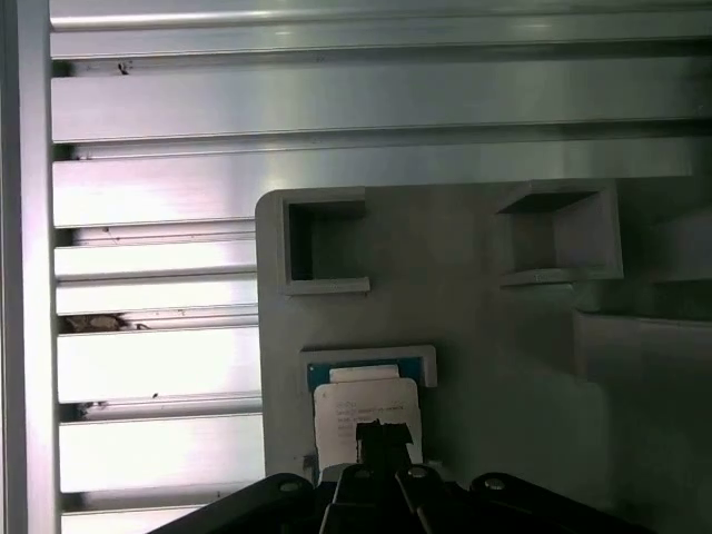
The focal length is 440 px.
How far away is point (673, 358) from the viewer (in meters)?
0.141

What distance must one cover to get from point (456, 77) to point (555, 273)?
10.6cm

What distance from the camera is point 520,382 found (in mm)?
197

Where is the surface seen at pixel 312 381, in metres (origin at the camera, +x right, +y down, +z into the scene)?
(-0.018, 0.045, 0.182)

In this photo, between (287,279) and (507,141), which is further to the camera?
(507,141)

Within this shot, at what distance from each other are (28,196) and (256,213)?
0.348 ft

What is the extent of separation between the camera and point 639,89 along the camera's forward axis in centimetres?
21.0

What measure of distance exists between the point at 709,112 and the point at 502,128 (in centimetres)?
10.1

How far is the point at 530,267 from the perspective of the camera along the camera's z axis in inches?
7.80

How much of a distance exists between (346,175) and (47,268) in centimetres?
14.3

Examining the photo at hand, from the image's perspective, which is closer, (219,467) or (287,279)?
(287,279)

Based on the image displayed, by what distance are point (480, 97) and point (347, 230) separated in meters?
0.091

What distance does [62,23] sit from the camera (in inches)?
8.06

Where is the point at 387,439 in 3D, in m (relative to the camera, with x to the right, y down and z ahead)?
(0.011, 0.056, 0.146)

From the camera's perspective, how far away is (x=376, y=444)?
0.142m

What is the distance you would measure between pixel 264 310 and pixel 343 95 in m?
0.107

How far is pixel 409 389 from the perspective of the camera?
0.181 meters

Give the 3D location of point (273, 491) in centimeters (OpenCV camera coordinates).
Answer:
(-1.9, 5.1, 10.2)

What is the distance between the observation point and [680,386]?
0.461 feet

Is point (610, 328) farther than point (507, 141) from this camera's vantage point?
No

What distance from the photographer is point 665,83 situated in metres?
0.210
